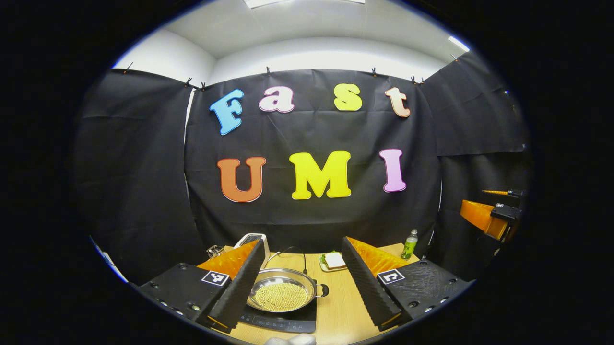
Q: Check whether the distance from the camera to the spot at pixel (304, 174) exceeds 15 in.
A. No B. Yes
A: B
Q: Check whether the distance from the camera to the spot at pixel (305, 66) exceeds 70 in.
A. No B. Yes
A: A
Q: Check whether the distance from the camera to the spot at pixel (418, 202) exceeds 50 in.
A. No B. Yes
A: A
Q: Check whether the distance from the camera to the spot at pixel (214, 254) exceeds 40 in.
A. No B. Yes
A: A
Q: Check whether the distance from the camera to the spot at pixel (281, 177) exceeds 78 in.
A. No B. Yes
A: A
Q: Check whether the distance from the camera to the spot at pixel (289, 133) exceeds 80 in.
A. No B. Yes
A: A
